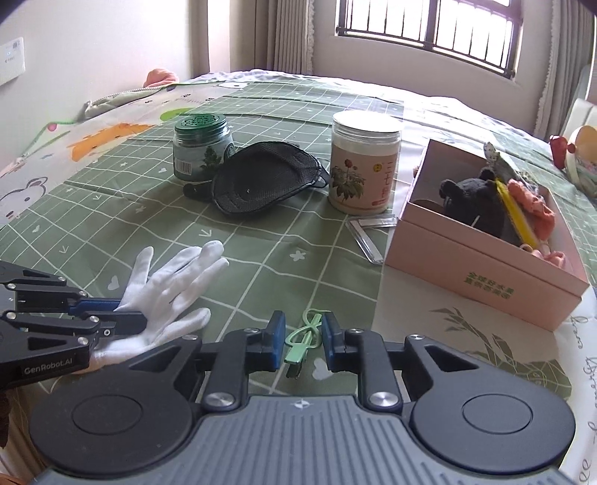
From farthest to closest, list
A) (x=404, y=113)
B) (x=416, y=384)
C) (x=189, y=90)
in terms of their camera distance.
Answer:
(x=189, y=90)
(x=404, y=113)
(x=416, y=384)

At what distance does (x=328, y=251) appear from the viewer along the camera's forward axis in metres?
0.25

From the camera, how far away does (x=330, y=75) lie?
184.7cm

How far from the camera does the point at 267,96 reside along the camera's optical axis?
2.405ft

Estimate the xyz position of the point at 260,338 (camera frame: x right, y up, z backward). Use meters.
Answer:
(-0.015, -0.031, -0.096)

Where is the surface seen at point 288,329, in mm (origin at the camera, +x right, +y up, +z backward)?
(-9, -54, -191)

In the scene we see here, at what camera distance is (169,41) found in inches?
41.84

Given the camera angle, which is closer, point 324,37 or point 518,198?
point 518,198

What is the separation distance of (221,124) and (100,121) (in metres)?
0.71

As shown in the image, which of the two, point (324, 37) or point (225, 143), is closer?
point (225, 143)

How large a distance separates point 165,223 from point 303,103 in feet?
1.85

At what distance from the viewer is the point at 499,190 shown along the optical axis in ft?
0.77

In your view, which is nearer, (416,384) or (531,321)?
(416,384)

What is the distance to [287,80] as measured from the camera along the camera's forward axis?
951 millimetres

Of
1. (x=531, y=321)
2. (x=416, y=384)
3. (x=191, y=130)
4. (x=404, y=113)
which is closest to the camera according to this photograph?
(x=416, y=384)

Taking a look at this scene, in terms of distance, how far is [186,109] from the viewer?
2.082 feet

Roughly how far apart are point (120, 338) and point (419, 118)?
799 millimetres

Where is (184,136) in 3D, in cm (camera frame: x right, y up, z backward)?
(-13.8, 13.5, -28.4)

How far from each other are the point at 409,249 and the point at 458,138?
1.754 ft

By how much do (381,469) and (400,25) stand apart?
2.36 meters

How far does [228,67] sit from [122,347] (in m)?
1.91

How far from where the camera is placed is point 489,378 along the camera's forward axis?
54 millimetres

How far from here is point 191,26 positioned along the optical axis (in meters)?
1.13
